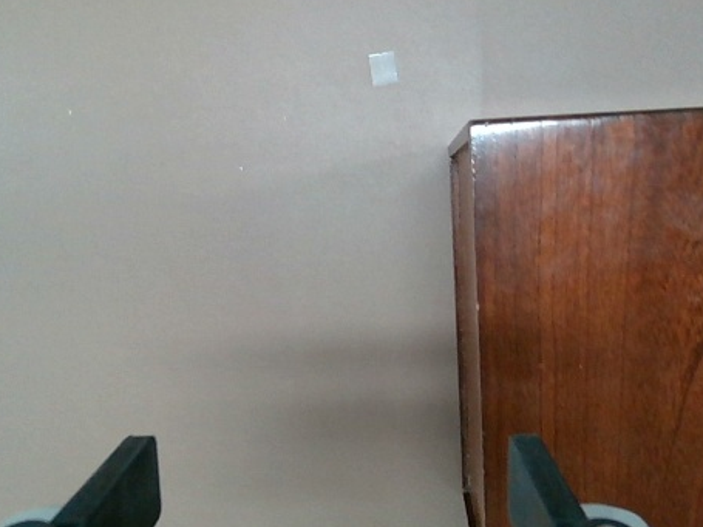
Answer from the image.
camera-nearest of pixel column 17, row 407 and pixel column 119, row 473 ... Pixel column 119, row 473
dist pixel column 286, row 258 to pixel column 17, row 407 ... 321 millimeters
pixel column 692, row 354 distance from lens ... 357 millimeters
